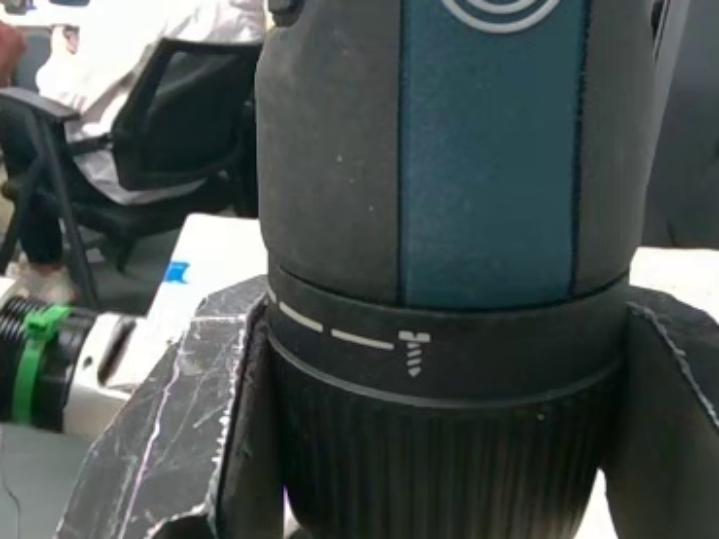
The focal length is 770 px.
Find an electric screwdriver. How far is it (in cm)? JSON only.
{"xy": [455, 117], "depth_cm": 6.5}
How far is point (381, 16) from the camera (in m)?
0.07
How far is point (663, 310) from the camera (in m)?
0.08
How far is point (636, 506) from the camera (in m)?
0.08
